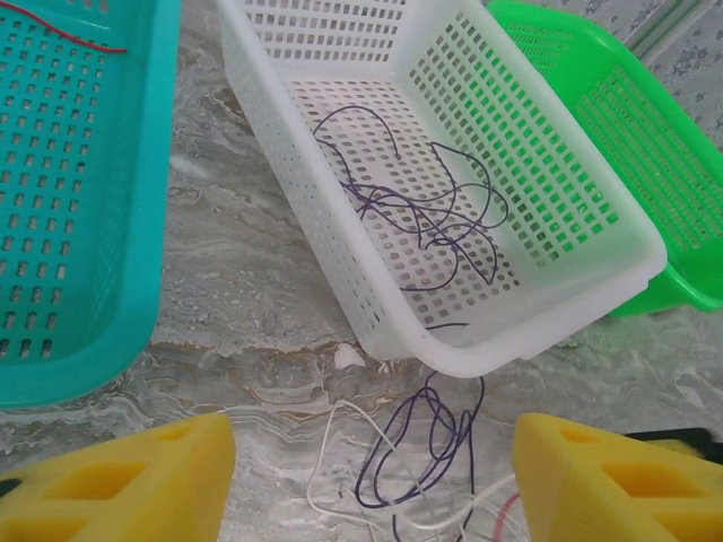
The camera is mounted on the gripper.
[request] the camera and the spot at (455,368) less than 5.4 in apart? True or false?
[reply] false
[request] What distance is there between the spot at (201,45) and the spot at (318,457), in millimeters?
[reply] Estimated: 354 mm.
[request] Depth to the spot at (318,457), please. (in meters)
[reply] The camera is 0.259 m from the spot at (318,457).
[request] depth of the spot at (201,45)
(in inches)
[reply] About 15.3 in from the camera.
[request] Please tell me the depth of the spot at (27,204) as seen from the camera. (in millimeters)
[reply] Around 257 mm.
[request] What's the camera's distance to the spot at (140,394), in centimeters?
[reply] The camera is 23.7 cm from the spot at (140,394).
